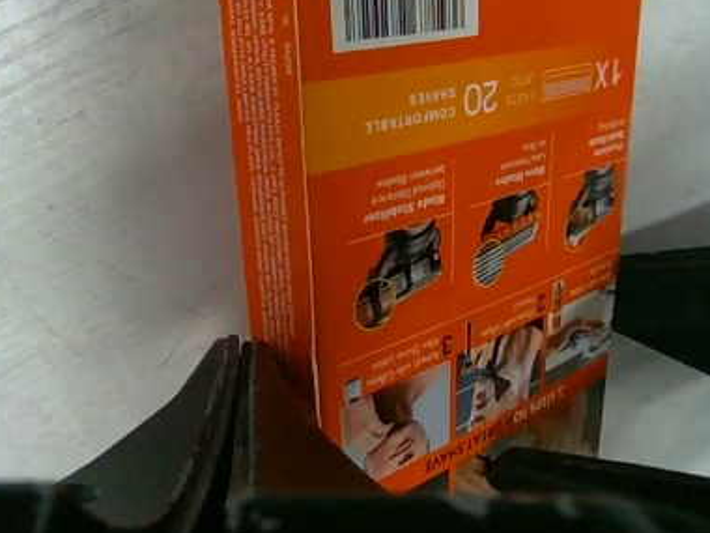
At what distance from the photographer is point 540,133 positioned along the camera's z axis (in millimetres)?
159

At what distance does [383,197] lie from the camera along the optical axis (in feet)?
0.443

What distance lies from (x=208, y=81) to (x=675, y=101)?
12.8 cm

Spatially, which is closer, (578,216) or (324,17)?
(324,17)

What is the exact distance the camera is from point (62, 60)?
0.535 feet

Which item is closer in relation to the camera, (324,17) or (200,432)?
(200,432)

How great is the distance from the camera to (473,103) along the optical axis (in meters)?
0.144

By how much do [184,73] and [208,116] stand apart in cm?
1.2

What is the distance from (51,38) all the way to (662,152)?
6.52 inches

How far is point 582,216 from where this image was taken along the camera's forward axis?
0.177 m

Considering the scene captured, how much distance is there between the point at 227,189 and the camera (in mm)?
184

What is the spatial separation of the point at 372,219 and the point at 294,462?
0.197ft

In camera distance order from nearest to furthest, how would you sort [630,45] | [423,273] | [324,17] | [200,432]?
1. [200,432]
2. [324,17]
3. [423,273]
4. [630,45]

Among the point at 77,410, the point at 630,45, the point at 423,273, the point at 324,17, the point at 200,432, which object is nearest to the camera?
the point at 200,432

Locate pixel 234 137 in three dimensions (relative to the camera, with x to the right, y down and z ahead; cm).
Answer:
(-2.4, -2.5, 14.4)

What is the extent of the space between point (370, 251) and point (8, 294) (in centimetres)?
9.9

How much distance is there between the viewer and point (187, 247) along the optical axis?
0.186 metres

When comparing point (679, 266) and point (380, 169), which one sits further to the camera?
point (679, 266)

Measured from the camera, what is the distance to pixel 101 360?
189mm

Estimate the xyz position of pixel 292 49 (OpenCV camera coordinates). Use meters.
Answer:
(-0.010, -0.035, 0.118)

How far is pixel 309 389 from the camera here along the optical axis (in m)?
0.139

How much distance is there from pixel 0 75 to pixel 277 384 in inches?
4.06

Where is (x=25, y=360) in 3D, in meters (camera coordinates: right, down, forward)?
(-0.086, 0.024, 0.183)
